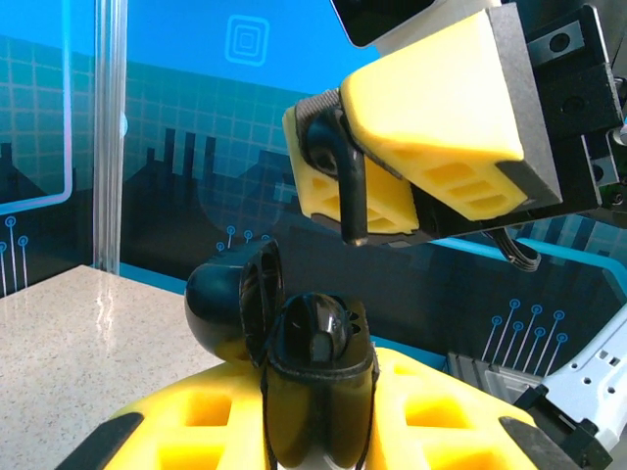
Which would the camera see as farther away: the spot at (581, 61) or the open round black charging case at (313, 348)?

the spot at (581, 61)

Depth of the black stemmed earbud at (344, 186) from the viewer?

83 mm

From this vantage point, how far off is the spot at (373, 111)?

80 mm

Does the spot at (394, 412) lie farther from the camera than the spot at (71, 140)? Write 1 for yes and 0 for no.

0

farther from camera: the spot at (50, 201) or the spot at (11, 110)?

the spot at (50, 201)

